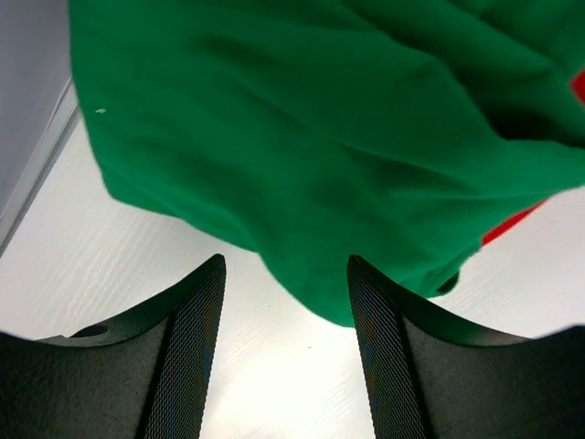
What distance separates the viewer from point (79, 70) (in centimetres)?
15.8

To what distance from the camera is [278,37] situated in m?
0.128

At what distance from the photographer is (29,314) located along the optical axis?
0.296 metres

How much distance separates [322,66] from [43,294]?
0.288m

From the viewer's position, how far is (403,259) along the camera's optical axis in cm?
15.9

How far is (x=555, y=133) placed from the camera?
0.116 m

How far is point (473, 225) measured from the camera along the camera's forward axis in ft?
0.469

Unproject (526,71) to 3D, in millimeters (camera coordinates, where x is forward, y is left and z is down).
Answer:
(117, -77, -49)

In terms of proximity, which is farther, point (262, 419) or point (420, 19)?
point (262, 419)

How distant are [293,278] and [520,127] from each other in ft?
0.406

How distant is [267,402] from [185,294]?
28.1 centimetres

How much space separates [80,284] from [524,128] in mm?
303

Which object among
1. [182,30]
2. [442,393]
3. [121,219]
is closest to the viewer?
[442,393]

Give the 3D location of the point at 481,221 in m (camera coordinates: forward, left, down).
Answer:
(0.142, -0.075, 0.000)

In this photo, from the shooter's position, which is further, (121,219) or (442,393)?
(121,219)

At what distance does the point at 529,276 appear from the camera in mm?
259

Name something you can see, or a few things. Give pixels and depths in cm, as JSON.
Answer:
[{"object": "green shirt", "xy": [320, 138], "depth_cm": 14.7}]

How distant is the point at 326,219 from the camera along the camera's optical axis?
6.72 inches
